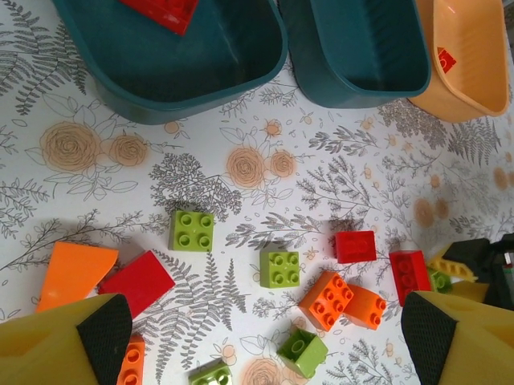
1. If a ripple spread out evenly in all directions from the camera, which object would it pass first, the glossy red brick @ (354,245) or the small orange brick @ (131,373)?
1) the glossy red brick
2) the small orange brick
2)
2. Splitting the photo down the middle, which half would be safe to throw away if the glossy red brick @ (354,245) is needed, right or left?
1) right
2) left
2)
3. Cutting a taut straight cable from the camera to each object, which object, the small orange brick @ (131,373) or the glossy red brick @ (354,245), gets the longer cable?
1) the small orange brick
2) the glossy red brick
2)
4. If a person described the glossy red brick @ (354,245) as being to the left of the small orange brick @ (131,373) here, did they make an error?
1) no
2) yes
2)
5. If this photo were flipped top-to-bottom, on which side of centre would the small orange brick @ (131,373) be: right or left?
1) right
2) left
2)
